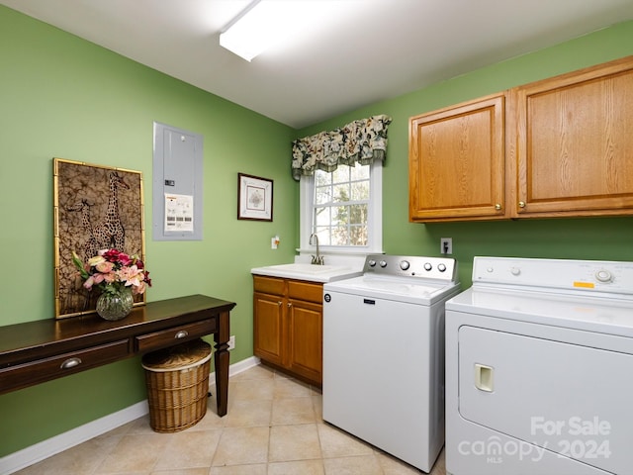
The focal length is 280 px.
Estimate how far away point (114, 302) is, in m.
1.598
